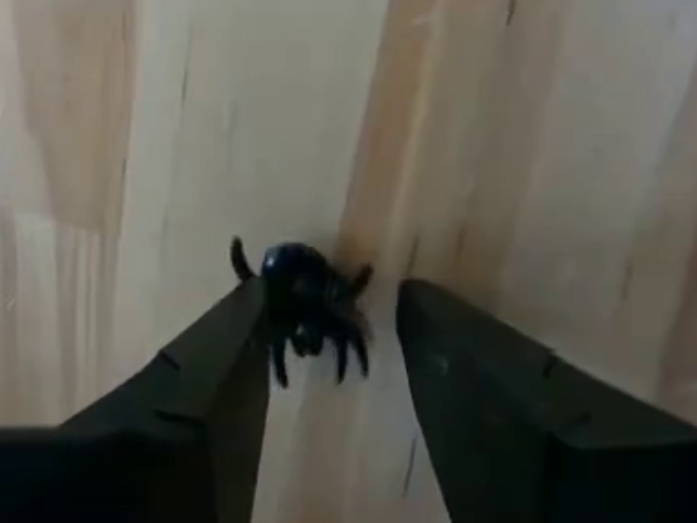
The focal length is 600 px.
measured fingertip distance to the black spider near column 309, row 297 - 0.7 centimetres
